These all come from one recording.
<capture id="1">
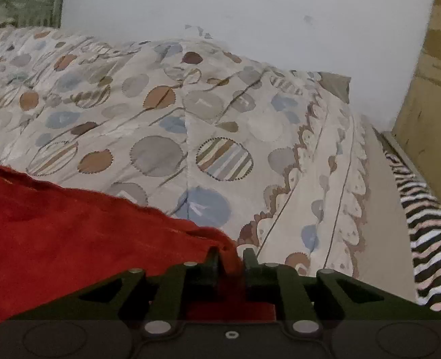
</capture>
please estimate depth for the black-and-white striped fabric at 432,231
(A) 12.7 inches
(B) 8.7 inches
A
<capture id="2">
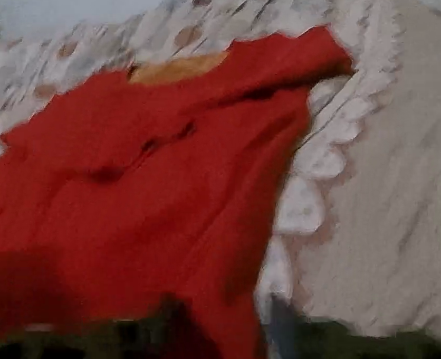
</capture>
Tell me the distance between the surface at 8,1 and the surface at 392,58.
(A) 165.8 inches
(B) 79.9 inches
B
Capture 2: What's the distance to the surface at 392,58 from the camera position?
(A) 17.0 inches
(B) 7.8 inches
A
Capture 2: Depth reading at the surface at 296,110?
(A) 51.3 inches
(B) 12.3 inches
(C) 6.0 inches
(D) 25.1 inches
B
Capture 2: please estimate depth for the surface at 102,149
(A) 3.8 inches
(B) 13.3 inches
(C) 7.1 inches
B
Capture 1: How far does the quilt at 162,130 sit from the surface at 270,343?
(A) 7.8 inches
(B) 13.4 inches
B
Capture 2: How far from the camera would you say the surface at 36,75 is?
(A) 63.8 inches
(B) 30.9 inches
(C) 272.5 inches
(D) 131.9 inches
B
